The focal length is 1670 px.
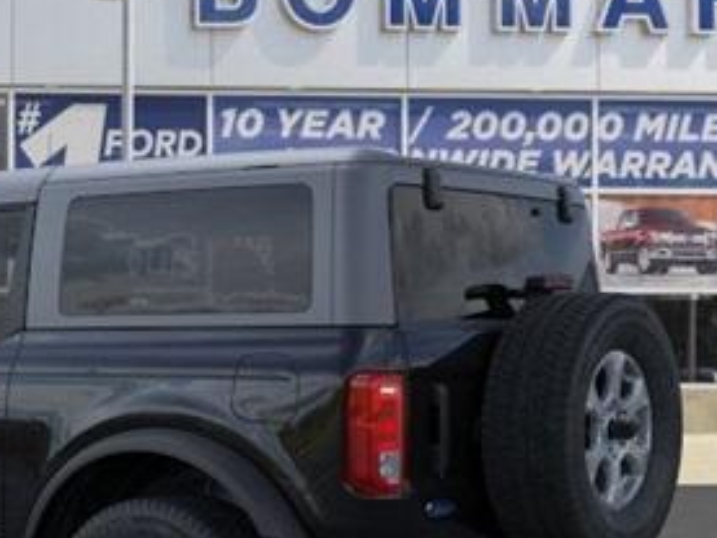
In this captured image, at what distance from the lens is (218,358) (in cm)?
529

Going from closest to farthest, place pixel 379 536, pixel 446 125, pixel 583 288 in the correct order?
pixel 379 536 < pixel 583 288 < pixel 446 125

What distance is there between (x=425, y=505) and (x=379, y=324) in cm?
57

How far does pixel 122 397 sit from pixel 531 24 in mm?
15335

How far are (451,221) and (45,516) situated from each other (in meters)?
1.70

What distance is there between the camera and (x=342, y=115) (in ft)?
65.2

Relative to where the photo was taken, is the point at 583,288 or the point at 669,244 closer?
the point at 583,288

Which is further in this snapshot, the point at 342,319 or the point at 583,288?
the point at 583,288

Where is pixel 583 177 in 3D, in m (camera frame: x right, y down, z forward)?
(2.68, -1.10, 20.59)

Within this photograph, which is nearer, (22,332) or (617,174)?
(22,332)

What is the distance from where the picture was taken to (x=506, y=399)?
5.20 metres

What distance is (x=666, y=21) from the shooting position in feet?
67.5

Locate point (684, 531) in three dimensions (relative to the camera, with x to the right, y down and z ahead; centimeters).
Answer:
(230, 187, 1217)

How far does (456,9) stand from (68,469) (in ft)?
49.5

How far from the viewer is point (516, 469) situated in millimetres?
5183

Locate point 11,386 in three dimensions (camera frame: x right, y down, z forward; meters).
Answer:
(-1.21, 0.41, 5.74)

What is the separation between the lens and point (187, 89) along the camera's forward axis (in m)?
19.5

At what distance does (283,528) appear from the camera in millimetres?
5089

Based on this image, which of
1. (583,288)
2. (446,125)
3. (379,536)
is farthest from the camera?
(446,125)

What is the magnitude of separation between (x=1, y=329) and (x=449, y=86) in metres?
14.5

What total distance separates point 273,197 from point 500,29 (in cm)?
1499

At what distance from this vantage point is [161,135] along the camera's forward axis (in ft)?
63.5

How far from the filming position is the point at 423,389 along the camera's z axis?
516 cm
